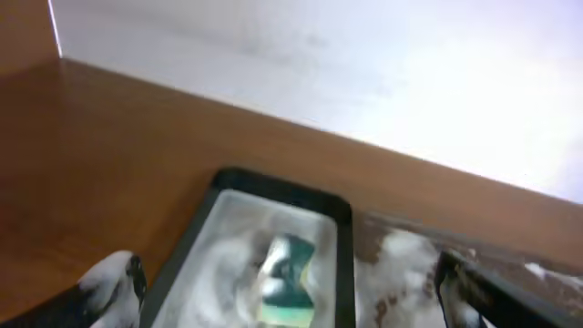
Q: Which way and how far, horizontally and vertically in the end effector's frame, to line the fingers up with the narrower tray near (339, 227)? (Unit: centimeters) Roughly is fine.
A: The gripper should go 6 cm to the right and 19 cm down.
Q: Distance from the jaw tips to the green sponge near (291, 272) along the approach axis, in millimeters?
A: About 154 mm, forward only.
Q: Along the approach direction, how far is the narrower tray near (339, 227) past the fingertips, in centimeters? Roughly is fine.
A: Something like 26 cm.
